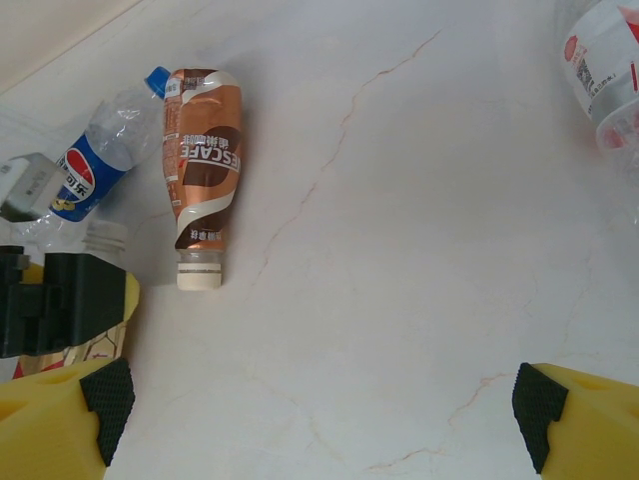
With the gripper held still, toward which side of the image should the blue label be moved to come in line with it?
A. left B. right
B.
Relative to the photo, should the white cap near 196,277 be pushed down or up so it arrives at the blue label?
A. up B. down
A.
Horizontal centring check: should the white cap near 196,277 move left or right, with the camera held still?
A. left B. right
B.
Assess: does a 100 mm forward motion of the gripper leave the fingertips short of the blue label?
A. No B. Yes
B.
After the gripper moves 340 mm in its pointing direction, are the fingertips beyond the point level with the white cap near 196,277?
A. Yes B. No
A.
